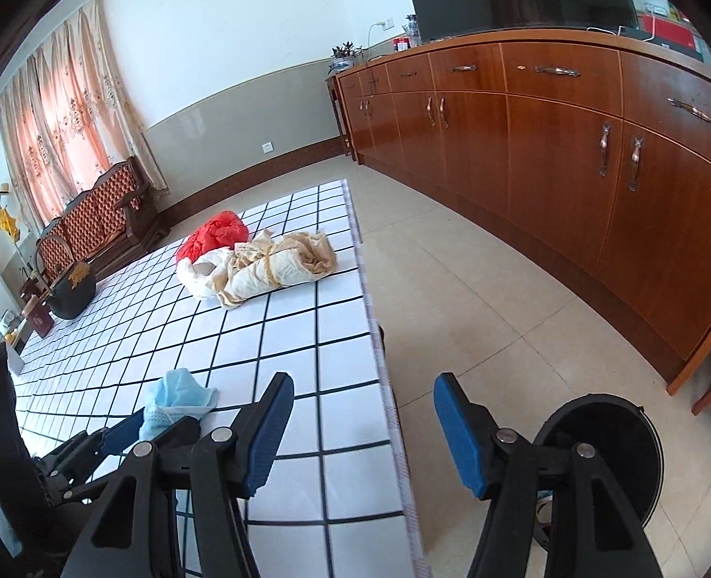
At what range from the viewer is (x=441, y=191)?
1.268 metres

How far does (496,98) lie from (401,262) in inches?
26.45

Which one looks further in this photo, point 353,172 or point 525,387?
point 353,172

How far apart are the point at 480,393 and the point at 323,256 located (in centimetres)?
53.3

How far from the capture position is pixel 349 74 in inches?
59.32

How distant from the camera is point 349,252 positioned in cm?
27.6

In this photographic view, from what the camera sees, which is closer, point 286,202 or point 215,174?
point 286,202

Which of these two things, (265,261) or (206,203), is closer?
(265,261)

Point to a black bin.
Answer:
(608,431)

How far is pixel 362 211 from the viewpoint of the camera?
143.8 centimetres

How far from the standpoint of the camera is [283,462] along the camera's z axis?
0.134m

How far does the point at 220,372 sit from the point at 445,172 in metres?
1.214

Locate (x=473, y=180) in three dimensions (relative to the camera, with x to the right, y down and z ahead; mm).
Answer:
(452, -425, 993)

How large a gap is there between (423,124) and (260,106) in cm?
169.1

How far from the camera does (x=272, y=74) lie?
1.898 metres

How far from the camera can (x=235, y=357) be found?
206 millimetres

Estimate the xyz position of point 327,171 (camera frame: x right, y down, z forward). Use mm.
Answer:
(-231, -961, 2205)

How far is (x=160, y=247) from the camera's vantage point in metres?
1.943
